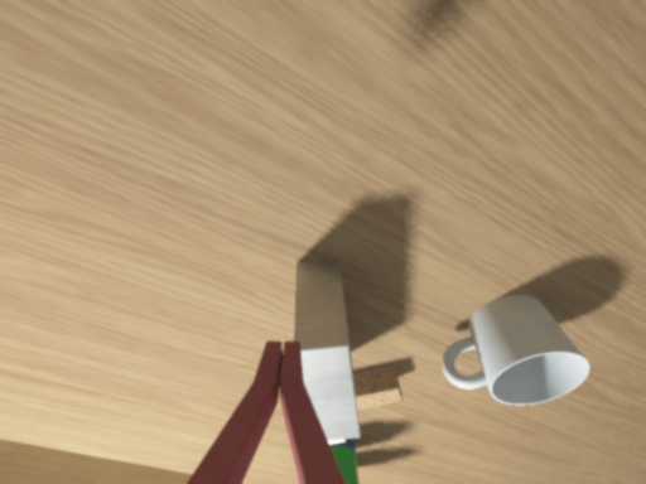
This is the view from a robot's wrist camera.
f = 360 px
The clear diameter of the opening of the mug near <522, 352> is 68 mm.
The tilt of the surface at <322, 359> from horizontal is 0°.
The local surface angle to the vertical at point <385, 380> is 0°.
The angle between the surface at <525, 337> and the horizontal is 87°.
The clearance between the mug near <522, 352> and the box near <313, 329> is 74 mm.
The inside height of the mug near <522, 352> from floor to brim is 55 mm.
